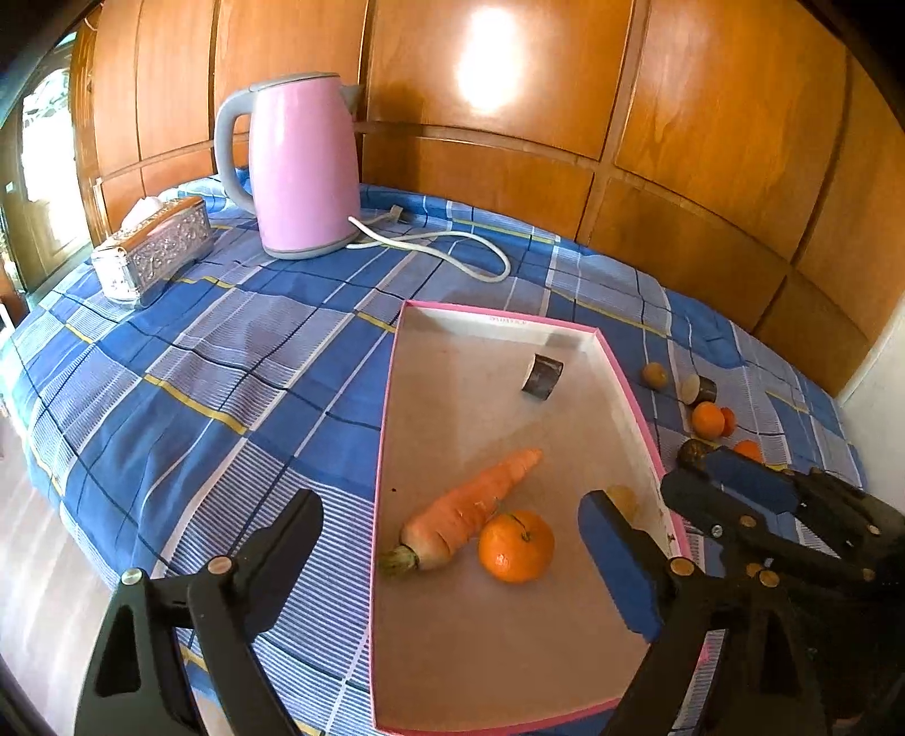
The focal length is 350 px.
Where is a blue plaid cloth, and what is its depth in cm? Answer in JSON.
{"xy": [187, 363], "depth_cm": 25.4}
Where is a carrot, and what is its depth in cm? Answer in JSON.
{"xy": [470, 510], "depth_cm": 17.3}
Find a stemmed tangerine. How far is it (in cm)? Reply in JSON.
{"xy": [516, 547], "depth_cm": 15.7}
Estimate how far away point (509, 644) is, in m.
0.148
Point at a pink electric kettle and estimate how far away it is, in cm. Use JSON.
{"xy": [300, 170], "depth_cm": 31.2}
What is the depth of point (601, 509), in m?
0.095
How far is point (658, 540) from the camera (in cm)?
19.2
